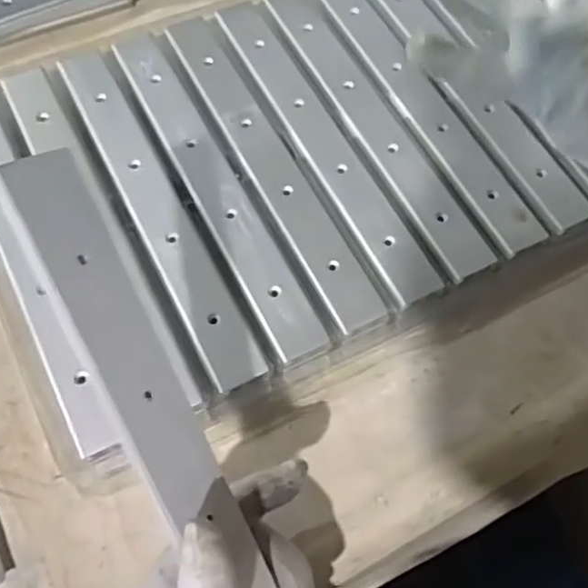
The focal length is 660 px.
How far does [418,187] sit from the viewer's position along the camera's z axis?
1.382 ft

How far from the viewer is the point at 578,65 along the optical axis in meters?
0.371

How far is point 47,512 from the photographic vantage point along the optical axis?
360 millimetres

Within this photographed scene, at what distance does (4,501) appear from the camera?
1.189 ft

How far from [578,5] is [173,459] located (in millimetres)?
328

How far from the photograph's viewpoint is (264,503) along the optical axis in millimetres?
307

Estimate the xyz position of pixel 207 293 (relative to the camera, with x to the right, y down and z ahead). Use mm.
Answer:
(-50, 0, 385)

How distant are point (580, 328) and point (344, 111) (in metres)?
0.210

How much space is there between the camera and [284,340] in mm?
373

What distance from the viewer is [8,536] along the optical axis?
35.3 centimetres

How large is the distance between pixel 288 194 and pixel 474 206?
4.65 inches

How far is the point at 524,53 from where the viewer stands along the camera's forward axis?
383 millimetres

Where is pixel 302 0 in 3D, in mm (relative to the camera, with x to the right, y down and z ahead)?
(6, -214, 488)

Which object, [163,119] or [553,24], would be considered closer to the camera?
[553,24]

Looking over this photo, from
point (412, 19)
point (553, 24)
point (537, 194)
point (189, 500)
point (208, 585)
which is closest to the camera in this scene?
point (208, 585)

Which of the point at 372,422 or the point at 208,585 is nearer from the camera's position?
the point at 208,585

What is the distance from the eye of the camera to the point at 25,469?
369 mm

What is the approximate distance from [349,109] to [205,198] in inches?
4.63

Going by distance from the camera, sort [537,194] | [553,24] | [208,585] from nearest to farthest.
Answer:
1. [208,585]
2. [553,24]
3. [537,194]

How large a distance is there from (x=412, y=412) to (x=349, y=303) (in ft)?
0.248

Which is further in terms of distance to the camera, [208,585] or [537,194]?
[537,194]

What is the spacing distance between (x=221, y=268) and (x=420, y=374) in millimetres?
138

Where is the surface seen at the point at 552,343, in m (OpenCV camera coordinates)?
(0.164, 0.031, 0.413)
